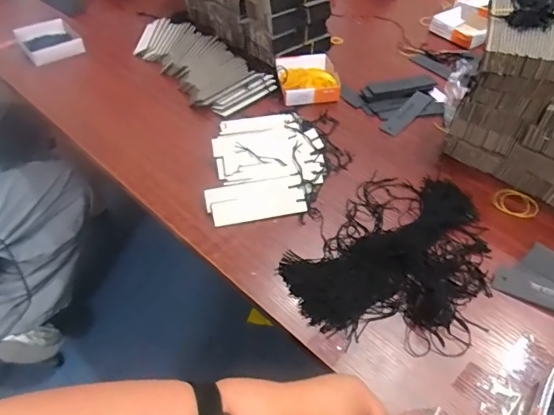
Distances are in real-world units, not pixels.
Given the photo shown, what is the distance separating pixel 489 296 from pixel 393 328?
0.13m

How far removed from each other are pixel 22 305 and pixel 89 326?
0.975 feet

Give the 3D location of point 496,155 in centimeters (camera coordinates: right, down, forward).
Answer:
(32.6, -7.7, 66.8)

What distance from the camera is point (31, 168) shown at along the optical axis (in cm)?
95.0

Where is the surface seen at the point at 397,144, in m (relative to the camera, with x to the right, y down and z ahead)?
(0.198, -0.104, 0.741)

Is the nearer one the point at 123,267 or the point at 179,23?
the point at 179,23

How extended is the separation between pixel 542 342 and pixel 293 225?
0.32 metres

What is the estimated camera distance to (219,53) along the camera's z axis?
2.832 ft

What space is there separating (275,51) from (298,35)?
5.5 centimetres

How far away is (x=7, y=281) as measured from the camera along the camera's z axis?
3.125 ft

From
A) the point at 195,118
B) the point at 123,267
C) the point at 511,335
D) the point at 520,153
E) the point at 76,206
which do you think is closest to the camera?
the point at 511,335

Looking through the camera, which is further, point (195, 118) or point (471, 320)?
point (195, 118)

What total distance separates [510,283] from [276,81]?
51.3cm

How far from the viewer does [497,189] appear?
0.66 m

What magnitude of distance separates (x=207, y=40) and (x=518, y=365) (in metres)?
0.77

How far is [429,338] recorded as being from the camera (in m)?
0.49

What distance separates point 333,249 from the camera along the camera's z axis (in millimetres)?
572

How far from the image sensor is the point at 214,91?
78.8cm

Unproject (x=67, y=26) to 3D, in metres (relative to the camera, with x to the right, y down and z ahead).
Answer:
(-0.440, -0.381, 0.946)

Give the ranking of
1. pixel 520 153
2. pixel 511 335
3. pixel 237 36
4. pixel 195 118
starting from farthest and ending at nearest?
pixel 237 36, pixel 195 118, pixel 520 153, pixel 511 335

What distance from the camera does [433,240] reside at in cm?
58.1

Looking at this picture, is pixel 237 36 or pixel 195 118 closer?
pixel 195 118

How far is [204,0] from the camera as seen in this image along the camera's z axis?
0.96 meters
